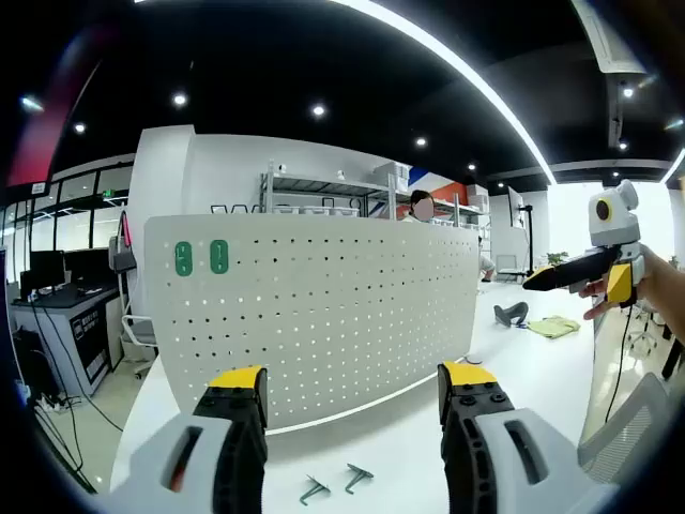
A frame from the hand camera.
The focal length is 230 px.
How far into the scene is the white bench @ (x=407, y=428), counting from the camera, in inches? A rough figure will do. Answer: 13 in
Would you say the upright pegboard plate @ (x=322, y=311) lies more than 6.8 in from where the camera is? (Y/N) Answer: Y
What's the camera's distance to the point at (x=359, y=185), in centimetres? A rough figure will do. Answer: 251 cm
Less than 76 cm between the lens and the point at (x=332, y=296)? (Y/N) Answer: Y
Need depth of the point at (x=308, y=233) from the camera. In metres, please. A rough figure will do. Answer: 0.32 m
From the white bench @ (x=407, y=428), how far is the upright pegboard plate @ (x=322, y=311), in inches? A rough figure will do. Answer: 11 in
